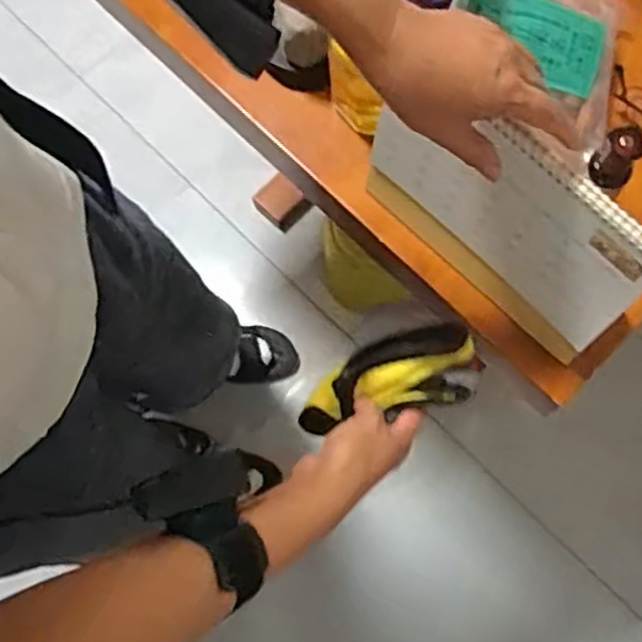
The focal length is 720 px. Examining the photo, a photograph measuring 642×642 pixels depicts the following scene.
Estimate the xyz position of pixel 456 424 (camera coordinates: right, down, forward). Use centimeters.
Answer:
(26.6, 20.3, 137.1)

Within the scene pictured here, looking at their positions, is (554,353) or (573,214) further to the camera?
(554,353)

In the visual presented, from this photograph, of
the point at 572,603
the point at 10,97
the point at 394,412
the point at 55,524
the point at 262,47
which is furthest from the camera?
the point at 572,603

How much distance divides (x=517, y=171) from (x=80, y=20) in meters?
1.236

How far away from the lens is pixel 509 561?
4.400 ft

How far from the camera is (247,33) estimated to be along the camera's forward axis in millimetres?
430

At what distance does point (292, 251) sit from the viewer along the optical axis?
147.6cm

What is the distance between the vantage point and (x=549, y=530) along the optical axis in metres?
1.310

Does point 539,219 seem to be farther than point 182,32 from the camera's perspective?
No

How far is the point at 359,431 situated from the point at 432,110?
23.0 cm

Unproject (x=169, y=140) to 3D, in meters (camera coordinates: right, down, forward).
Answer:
(-0.300, -0.359, 1.536)

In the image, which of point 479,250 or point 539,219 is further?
point 479,250

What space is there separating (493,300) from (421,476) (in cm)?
78.4

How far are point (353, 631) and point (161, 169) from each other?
3.335 feet

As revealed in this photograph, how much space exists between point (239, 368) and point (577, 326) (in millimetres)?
874

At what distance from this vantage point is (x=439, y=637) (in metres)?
1.366

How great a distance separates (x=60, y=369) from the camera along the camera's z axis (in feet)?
1.538

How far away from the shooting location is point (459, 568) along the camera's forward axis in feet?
4.516

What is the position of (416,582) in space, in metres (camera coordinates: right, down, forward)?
(0.194, 0.528, 1.404)

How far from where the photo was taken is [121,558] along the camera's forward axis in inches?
16.74

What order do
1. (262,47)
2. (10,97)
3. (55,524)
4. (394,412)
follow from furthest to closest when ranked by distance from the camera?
1. (55,524)
2. (394,412)
3. (10,97)
4. (262,47)

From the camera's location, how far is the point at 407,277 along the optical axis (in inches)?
27.93

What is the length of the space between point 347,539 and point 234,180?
0.767m
